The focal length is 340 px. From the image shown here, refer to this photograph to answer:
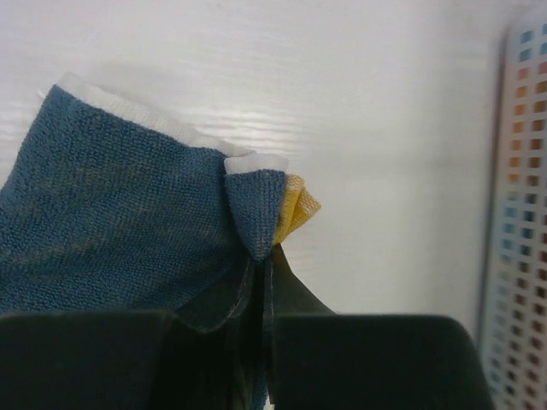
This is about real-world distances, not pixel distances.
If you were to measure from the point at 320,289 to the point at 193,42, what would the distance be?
0.139 m

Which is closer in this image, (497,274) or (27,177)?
(27,177)

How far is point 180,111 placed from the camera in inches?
5.88

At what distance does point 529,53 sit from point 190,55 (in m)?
0.197

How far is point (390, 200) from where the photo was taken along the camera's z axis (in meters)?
0.197

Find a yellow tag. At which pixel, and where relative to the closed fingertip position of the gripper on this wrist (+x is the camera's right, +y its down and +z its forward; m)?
(295, 209), offset (0.013, -0.018, -0.012)

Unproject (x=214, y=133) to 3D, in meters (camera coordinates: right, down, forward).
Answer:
(-0.028, -0.034, 0.156)

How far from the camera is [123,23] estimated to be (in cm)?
13.7

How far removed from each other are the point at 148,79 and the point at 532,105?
0.700 feet

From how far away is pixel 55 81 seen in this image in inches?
5.16

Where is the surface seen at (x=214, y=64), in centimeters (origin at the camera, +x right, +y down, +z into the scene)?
(-2.7, -6.5, 15.2)

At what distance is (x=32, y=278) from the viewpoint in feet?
0.392

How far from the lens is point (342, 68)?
175 millimetres

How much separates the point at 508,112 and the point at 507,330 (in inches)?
5.57

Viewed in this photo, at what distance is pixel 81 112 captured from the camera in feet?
0.398

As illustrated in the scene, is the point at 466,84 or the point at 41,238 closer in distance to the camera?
the point at 41,238

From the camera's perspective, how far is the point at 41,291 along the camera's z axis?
121 millimetres

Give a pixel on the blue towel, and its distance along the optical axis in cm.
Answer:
(111, 196), 12.4 cm

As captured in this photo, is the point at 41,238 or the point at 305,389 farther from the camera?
the point at 41,238
